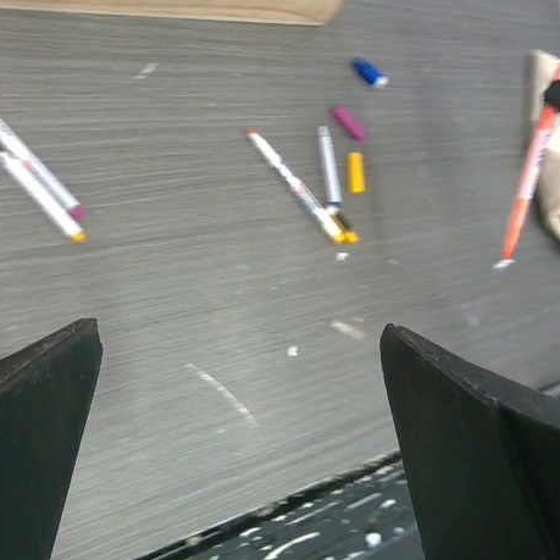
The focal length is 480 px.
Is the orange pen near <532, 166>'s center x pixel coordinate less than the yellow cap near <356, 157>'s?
no
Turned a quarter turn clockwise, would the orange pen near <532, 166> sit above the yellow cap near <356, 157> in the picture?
no
